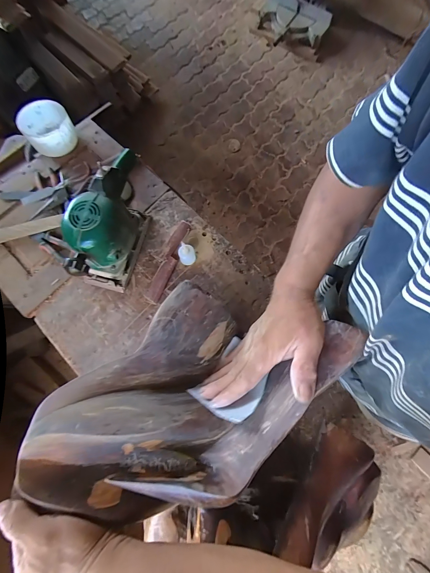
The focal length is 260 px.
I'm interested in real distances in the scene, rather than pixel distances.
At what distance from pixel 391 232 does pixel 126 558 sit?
1.364ft

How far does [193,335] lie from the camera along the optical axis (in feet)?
1.172

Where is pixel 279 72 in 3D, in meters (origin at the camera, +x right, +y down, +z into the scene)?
(0.416, -1.386, 1.687)

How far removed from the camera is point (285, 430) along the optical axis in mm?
277

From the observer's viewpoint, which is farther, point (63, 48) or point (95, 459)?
point (63, 48)

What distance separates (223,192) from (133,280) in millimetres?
1004

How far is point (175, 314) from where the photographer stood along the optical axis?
347 mm

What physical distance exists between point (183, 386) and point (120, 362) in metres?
0.091

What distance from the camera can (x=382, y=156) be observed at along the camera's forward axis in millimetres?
271

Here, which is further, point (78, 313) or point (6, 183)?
point (6, 183)

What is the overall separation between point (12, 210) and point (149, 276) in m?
0.428

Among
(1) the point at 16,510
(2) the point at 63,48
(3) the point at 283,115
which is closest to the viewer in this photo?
(1) the point at 16,510

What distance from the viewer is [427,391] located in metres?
0.213

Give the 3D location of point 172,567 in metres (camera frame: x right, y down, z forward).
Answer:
(-0.040, 0.263, 0.244)

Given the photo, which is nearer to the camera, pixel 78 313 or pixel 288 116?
pixel 78 313

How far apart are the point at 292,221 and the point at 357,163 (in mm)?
1192

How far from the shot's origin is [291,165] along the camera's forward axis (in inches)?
59.92

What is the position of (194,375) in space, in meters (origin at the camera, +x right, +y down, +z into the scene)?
(-0.028, 0.125, 0.363)

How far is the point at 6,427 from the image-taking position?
1.046 meters

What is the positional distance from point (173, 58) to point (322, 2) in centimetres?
102.8

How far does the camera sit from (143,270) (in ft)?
2.138

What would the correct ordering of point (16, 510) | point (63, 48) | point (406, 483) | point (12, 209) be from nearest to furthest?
point (16, 510), point (406, 483), point (12, 209), point (63, 48)

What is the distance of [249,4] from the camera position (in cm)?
182.3
